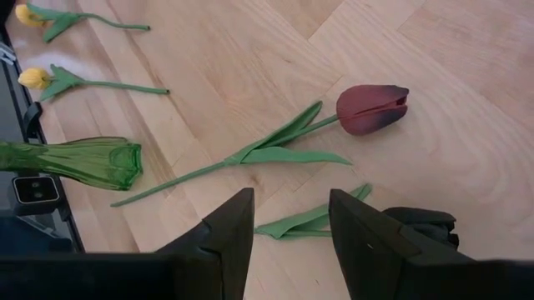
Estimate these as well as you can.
(1) how wide would u say the dark red tulip at 372,108 is
Measure in inches. Tell me briefly.
Solution: Roughly 1.2 in.
(2) Longest visible extent of the dark red tulip at 372,108? Measure in inches. Tell me briefly.
Solution: Probably 1.7 in.
(3) At what distance from the camera does the dark red tulip at 372,108 appear? Measure in inches. Tell me briefly.
Solution: Roughly 6.7 in from the viewpoint.
